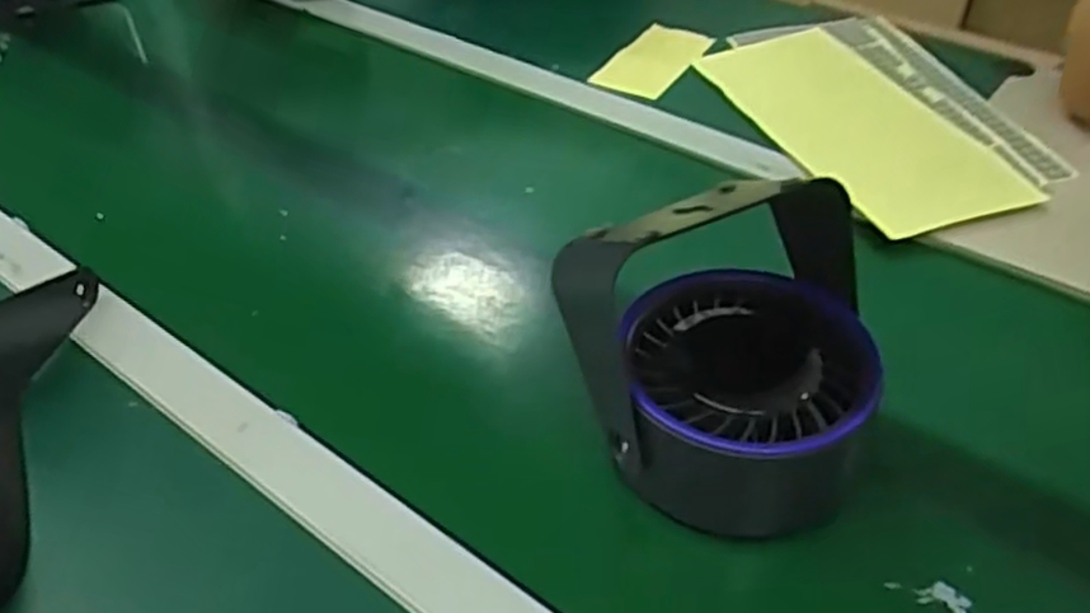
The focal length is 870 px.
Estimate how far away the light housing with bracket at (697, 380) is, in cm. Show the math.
Opposite edges: (724, 182), (724, 537)
Physical size ≈ 18.9 cm
Apparent size = 537 − 182 = 355 px
Distance from the camera = focal length × physical size ÷ apparent size = 870 × 18.9 ÷ 355 = 46.3 cm
